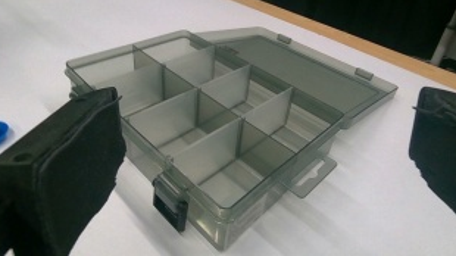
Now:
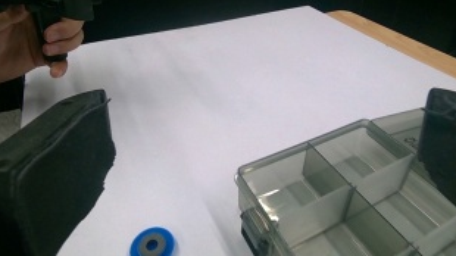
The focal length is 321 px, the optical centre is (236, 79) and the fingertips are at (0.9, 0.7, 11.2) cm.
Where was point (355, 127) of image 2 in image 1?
[177, 36]
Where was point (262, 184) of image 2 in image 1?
[93, 75]
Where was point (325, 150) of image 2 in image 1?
[153, 53]
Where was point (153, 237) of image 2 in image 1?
out of view
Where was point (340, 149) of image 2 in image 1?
[168, 55]
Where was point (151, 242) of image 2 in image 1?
out of view
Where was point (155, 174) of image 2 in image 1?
out of view
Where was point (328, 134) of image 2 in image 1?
[152, 40]
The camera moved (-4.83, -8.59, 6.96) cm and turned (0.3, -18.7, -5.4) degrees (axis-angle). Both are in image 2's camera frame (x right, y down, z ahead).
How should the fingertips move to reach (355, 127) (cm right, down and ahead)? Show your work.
Match in image 1: (177, 36)
Lens distortion: small
With the camera's turn undone = (177, 36) rotated by (-0.3, 18.7, 5.4) degrees = (287, 38)
Parallax in y = 38 - 127 = -89 px
Pixels from centre = 38 - 79 = -41 px
Depth = (focal length · move down - pixels from centre · move ahead) / parallax = (321 · (-8.59) - (-41) · 6.96) / (-89) = (-2757.39 - (-285.36)) / (-89) = -2472.03 / (-89) = 27.8 cm
Right of the camera = (x - centre x) · depth / focal length = (355 - 236) · 27.8 / 321 = 10.3 cm
Down from the camera = (y - centre y) · depth / focal length = (127 - 79) · 27.8 / 321 = 4.2 cm
Offset = (right, down, depth) - fingertips = (10.3, 4.2, 27.8) - (0.9, 0.7, 11.2) = (9.4, 3.5, 16.6) cm
If I closed now, would that point be between the fingertips? no
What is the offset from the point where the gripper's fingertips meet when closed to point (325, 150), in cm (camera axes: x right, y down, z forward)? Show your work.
Match in image 1: (153, 53)
Lens distortion: small
With the camera's turn undone = (153, 53) rotated by (-0.3, 18.7, 5.4) degrees = (262, 53)
Parallax in y = 53 - 150 = -97 px
Pixels from centre = 53 - 79 = -26 px
Depth = (focal length · move down - pixels from centre · move ahead) / parallax = (321 · (-8.59) - (-26) · 6.96) / (-97) = (-2757.39 - (-180.96)) / (-97) = -2576.43 / (-97) = 26.6 cm
Right of the camera = (x - centre x) · depth / focal length = (325 - 236) · 26.6 / 321 = 7.4 cm
Down from the camera = (y - centre y) · depth / focal length = (150 - 79) · 26.6 / 321 = 5.9 cm
Offset = (right, down, depth) - fingertips = (7.4, 5.9, 26.6) - (0.9, 0.7, 11.2) = (6.5, 5.2, 15.4) cm
If I closed now, would that point be between the fingertips? no
